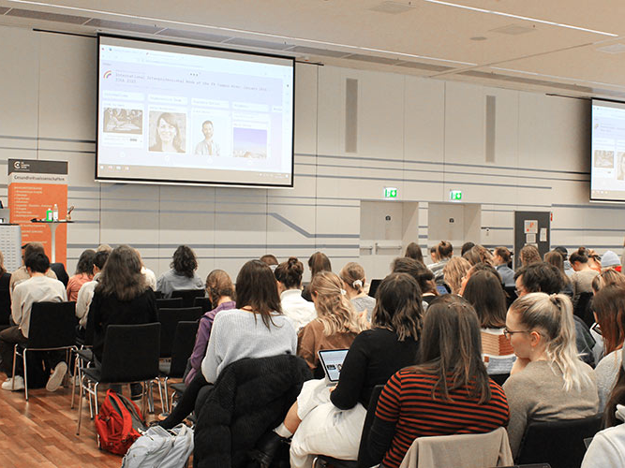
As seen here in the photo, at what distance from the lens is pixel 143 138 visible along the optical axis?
11521 mm

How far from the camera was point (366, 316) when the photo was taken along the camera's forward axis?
206 inches

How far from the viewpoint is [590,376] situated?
2894 mm

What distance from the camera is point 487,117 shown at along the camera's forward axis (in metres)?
15.7

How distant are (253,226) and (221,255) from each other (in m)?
0.84

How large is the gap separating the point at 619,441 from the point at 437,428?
41.3 inches

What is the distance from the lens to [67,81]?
447 inches

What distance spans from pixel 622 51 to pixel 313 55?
5311 mm

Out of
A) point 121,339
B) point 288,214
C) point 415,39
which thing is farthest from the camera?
point 288,214

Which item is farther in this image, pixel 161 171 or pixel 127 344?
pixel 161 171

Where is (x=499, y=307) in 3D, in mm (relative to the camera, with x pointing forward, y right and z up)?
(4441, 1175, -461)

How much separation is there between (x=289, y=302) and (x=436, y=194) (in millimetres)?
10298

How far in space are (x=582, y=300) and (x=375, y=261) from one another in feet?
26.8

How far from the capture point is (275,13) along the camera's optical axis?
32.9ft

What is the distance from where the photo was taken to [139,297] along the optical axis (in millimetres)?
5546

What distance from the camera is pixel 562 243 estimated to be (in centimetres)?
1662

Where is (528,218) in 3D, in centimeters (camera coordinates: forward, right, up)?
(1588, 485, 35)

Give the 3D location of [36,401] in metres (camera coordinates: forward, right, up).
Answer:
(6.35, -2.50, -1.51)

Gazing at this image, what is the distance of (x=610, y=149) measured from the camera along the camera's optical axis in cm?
1670

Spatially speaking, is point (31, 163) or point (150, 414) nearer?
point (150, 414)

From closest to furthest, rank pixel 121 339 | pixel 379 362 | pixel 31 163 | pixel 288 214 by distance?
pixel 379 362, pixel 121 339, pixel 31 163, pixel 288 214

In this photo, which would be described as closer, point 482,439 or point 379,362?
point 482,439

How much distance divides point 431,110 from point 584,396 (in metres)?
12.7
